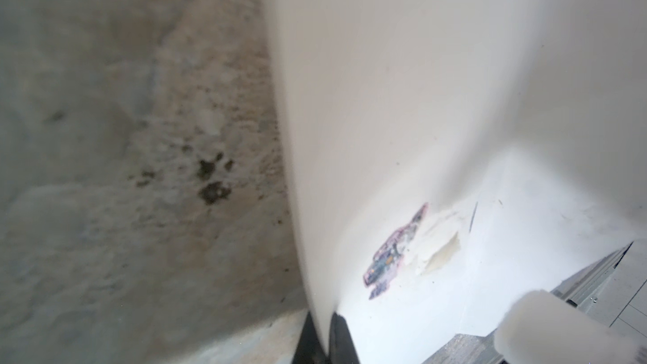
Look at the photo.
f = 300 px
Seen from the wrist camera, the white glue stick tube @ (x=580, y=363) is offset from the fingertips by 2.6 inches right.
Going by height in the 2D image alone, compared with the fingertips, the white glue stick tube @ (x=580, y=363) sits lower.
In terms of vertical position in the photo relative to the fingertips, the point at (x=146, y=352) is further down.
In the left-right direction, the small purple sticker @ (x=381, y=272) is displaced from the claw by 1.0 inches right.
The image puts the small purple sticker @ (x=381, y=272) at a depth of 4.4 inches.
